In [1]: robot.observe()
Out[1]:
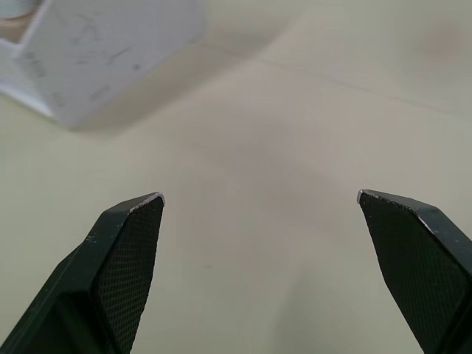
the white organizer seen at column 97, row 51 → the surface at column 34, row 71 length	5 centimetres
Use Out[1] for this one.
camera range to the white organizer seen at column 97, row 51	23 centimetres
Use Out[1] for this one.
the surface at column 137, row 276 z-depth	7 centimetres
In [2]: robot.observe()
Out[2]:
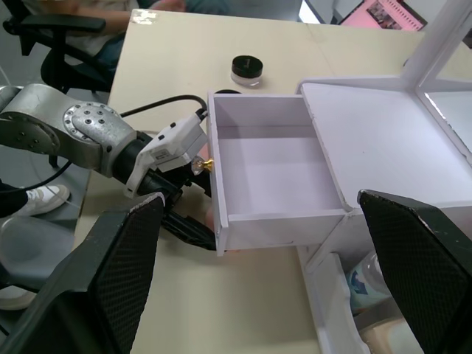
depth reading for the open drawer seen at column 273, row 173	28 centimetres
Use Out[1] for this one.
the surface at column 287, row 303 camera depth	10 centimetres
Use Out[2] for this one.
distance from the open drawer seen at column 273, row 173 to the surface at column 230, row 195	5 centimetres
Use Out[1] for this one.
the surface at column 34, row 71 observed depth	20 centimetres
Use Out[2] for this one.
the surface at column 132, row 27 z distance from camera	58 centimetres
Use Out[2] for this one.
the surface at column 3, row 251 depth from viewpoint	38 centimetres
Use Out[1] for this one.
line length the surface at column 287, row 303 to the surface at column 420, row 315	4 centimetres
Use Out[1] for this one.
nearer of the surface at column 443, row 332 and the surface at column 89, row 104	The surface at column 443, row 332
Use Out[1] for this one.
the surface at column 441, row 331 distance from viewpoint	6 centimetres
